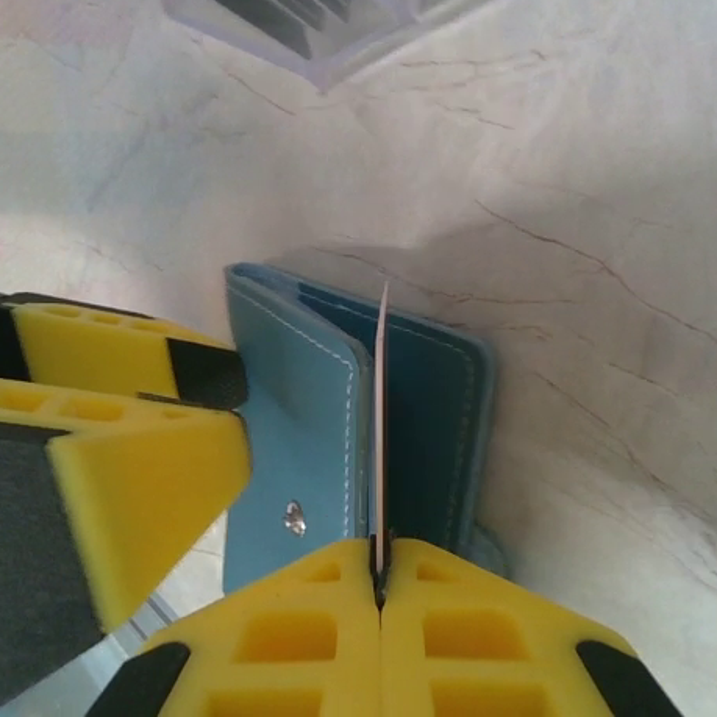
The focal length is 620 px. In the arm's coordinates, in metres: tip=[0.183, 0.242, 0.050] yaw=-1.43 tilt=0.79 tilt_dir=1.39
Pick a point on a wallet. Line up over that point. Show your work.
Wallet: at (417, 420)
Spot straight below the gripper: (525, 484)
Error right in the picture ≈ -0.024 m
Error up in the picture ≈ 0.008 m
Picture right, in the arm's axes = (cos(yaw), sin(yaw)) = (cos(-1.43), sin(-1.43)) = (0.140, -0.990)
Picture up, in the arm's axes = (-sin(yaw), cos(yaw)) = (0.990, 0.140)
Move = error right × picture right + error up × picture up = -0.024 × (0.140, -0.990) + 0.008 × (0.990, 0.140) = (0.005, 0.025) m
New position = tip + move = (0.183, 0.242) + (0.005, 0.025) = (0.188, 0.267) m
Length of the move = √(0.005² + 0.025²) = 0.025 m
Lined up before the move (within 0.02 m)? 0.025 ≥ 0.02, so no
